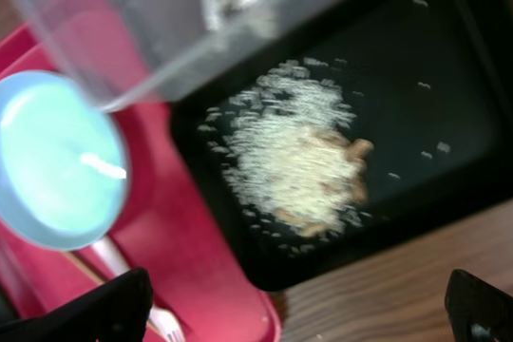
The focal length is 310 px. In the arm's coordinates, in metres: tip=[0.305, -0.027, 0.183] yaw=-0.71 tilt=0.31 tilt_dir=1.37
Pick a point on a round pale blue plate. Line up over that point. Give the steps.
Round pale blue plate: pixel (64, 172)
Spot straight below the gripper: (331, 177)
Offset right in the picture ~ -0.286 m
Offset up in the picture ~ -0.007 m
Picture right, in the arm's axes = (cos(yaw), sin(yaw)) = (cos(-0.71), sin(-0.71)) = (0.758, -0.652)
Picture up, in the arm's axes = (-sin(yaw), cos(yaw)) = (0.652, 0.758)
Move = offset right * picture right + offset up * picture up = -0.286 * (0.758, -0.652) + (-0.007) * (0.652, 0.758) = (-0.221, 0.181) m
New position = tip + move = (0.305, -0.027) + (-0.221, 0.181) = (0.084, 0.154) m
Length of the move = sqrt((-0.221)**2 + 0.181**2) = 0.286 m
Lined up to begin with (within 0.02 m)? 0.286 >= 0.02, so no
